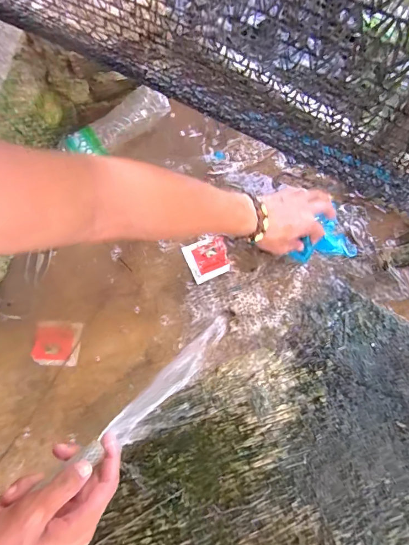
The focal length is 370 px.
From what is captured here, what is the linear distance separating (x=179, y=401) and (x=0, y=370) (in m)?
0.272

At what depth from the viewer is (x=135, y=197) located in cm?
29.4

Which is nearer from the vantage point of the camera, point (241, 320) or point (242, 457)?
point (242, 457)

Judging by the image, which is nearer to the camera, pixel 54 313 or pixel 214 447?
pixel 214 447

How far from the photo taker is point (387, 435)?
500 millimetres

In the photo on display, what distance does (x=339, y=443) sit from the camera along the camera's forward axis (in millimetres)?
505

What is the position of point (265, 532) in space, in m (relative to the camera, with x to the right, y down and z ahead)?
(0.078, 0.329, 0.482)

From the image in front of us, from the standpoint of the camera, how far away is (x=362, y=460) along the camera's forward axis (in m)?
0.494

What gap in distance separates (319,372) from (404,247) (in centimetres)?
25.1

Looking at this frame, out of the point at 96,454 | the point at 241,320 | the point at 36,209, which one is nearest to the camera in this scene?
the point at 36,209

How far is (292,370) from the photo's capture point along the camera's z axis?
554 mm

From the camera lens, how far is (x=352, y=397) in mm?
524

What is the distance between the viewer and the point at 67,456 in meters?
0.359

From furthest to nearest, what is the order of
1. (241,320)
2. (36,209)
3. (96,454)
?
(241,320) > (96,454) > (36,209)

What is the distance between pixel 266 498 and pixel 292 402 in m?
0.125

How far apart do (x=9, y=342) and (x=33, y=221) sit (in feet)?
1.366

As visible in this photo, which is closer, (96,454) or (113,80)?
(96,454)

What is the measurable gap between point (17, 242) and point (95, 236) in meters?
0.074

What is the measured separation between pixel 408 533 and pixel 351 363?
20.4 cm

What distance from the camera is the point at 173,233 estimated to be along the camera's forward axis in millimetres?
359

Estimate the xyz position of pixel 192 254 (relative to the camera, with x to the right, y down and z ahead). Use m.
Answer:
(-0.019, -0.029, 0.589)

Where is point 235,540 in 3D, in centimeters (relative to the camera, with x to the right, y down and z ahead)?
(4.0, 34.1, 48.4)

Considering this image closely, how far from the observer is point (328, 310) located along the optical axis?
0.575 metres
